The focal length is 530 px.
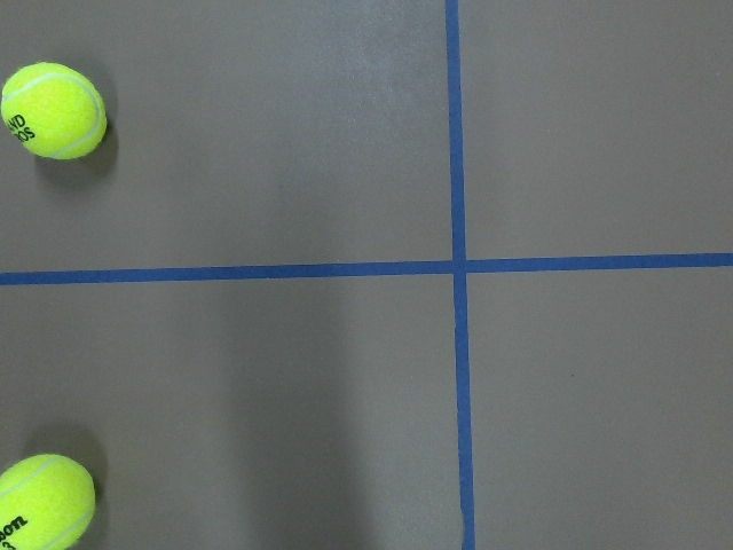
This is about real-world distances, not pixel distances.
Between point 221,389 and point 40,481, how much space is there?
0.131m

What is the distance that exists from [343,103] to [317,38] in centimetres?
5.7

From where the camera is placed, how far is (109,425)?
410mm

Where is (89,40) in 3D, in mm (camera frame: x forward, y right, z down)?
(428, -225, -189)

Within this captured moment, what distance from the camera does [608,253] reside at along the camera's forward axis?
40.2 cm

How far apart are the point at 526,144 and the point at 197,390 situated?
0.317 meters

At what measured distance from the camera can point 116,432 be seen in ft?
1.342

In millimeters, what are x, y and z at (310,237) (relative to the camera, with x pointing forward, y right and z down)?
(412, -44, -28)

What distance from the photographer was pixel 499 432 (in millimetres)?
398

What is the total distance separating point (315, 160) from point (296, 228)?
5.5 centimetres

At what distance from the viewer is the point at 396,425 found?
15.80 inches

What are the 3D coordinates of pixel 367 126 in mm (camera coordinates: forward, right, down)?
(415, 0, -115)

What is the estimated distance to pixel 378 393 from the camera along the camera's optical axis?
0.403 m

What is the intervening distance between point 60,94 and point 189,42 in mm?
110

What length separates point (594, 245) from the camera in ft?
1.321

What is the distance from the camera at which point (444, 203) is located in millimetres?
410

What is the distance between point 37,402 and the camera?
16.26 inches

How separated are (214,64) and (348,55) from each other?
10.8cm
